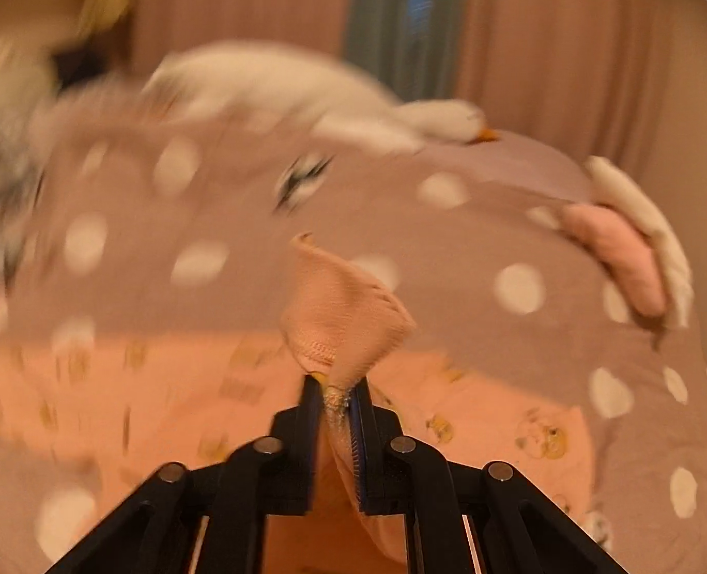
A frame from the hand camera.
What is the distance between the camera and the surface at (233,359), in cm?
25.3 cm
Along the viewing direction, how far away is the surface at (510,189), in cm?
51.2 cm
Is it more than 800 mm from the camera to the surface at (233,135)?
No
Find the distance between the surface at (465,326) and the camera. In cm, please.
32.8 cm
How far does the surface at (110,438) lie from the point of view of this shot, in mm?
172 mm
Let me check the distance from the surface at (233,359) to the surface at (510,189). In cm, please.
52.6 cm
